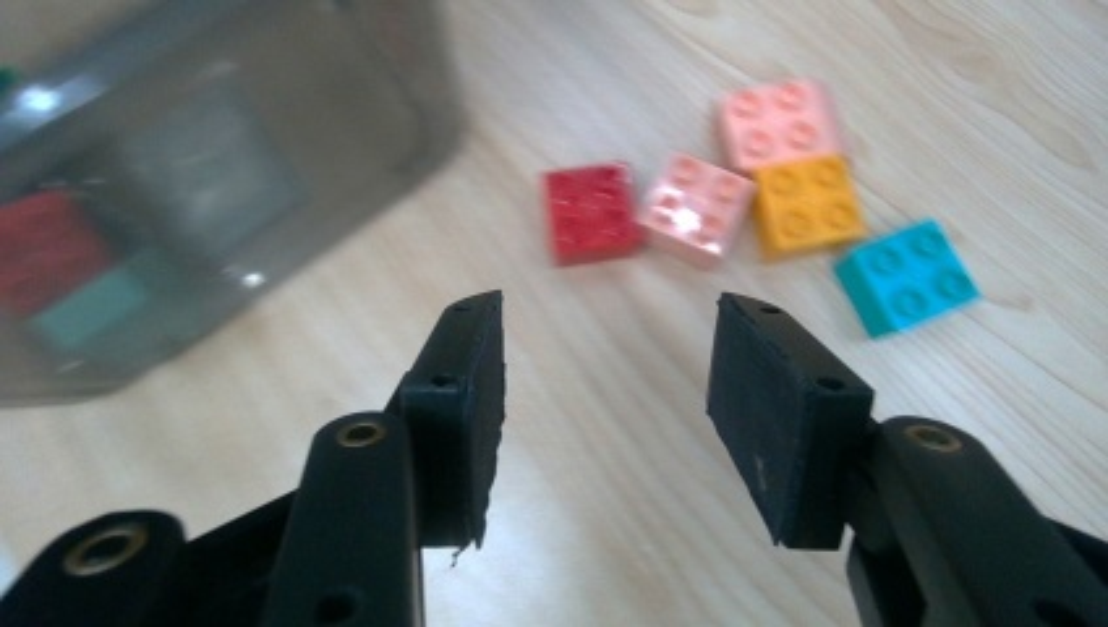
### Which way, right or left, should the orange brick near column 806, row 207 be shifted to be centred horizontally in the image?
Left

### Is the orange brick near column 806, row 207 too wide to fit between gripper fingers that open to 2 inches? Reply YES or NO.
NO

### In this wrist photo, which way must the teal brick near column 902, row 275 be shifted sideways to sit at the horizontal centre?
Left

